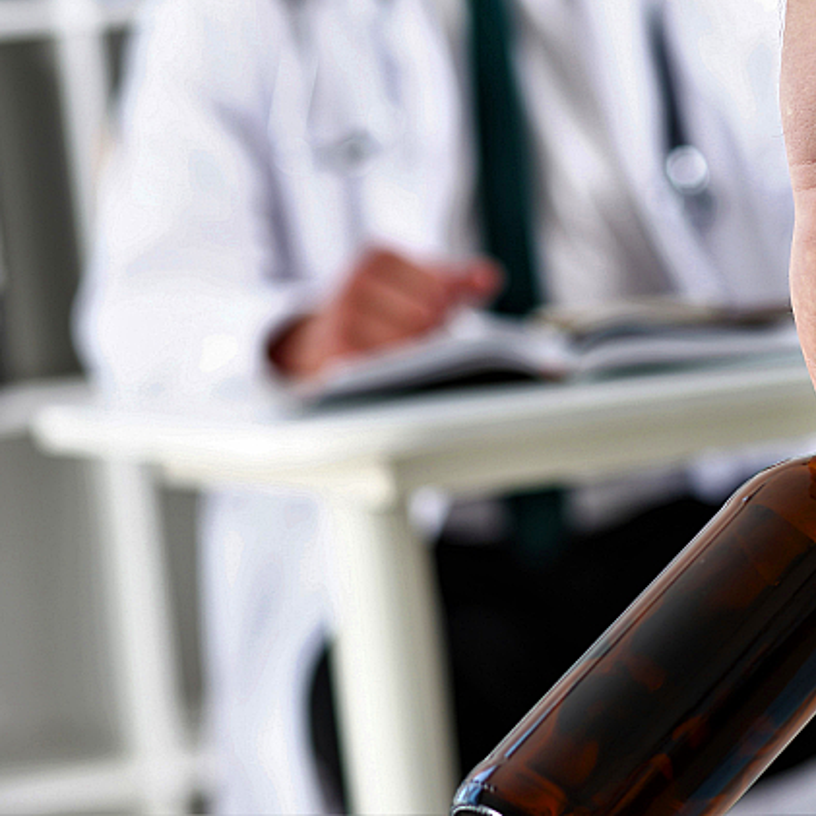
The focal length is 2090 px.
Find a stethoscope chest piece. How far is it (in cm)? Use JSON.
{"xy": [690, 183], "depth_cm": 171.3}
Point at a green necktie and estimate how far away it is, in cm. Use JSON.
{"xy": [508, 187], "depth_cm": 163.7}
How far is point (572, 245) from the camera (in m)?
1.675
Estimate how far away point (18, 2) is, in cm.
191.9
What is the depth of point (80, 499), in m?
2.016
